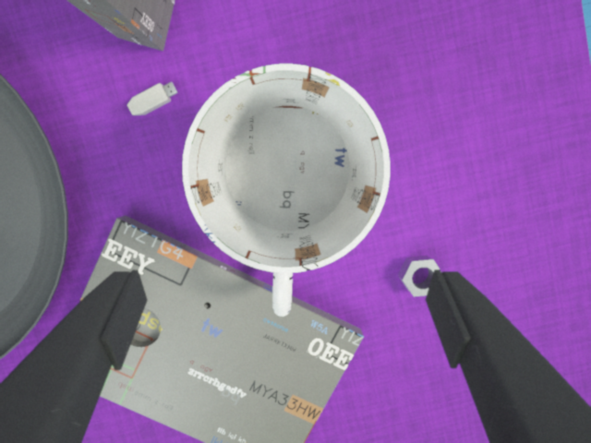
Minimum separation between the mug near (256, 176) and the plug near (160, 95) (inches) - 2in
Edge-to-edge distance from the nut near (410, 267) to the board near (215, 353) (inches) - 2in
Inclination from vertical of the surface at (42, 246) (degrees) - 72°
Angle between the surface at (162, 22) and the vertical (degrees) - 0°
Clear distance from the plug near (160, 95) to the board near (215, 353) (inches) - 3in
